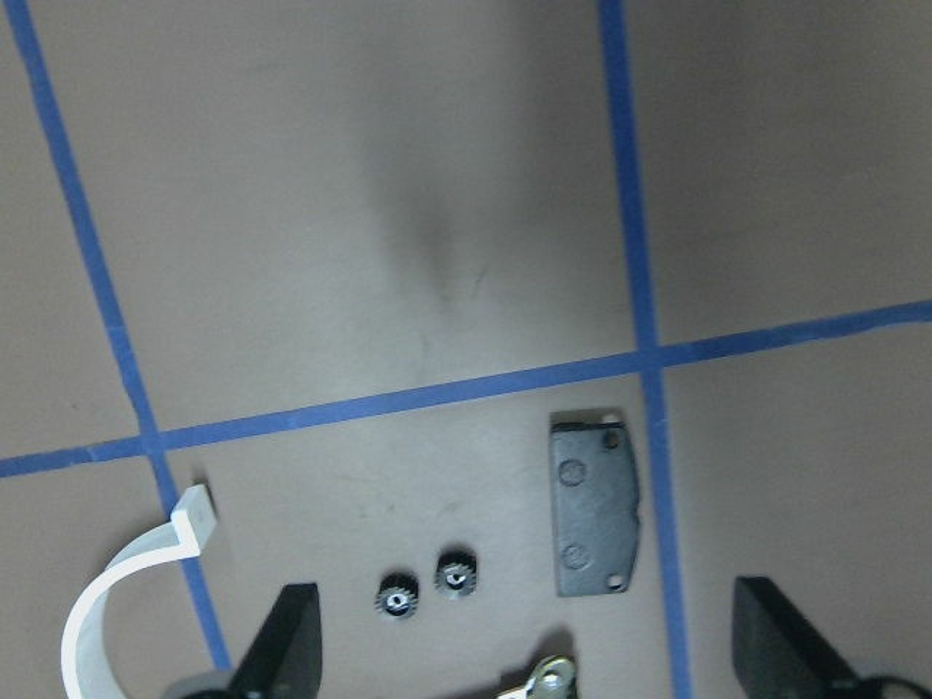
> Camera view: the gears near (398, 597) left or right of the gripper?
That's left.
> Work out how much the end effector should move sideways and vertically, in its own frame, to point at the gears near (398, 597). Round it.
It's 5 cm left and 10 cm down in the gripper's frame.
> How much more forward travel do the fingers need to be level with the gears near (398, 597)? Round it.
About 19 cm, forward only.
